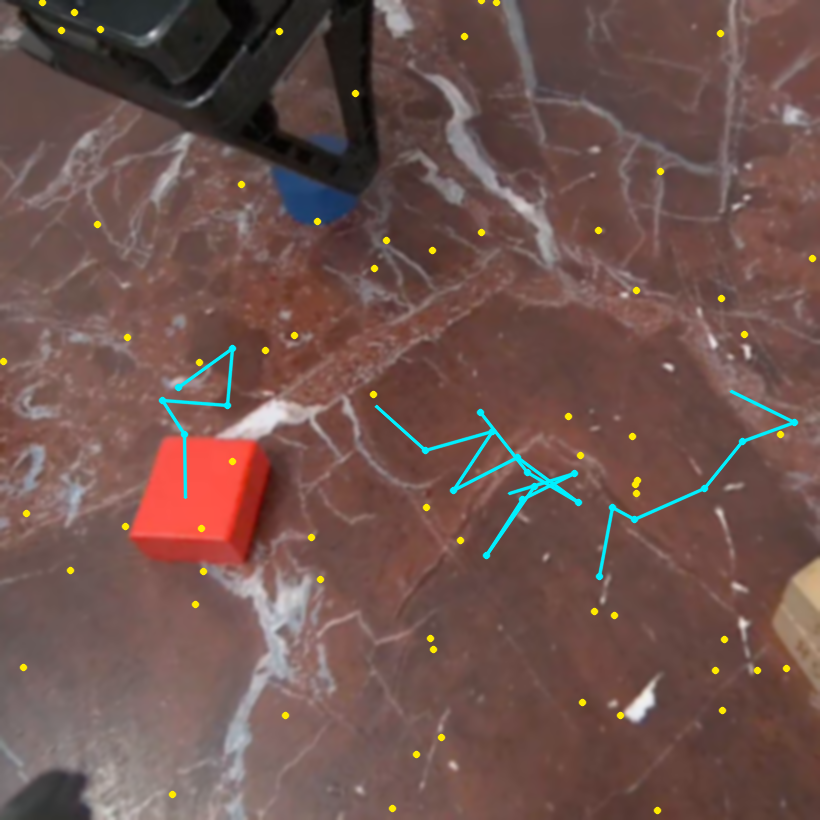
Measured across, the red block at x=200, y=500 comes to 3.4 centimetres.
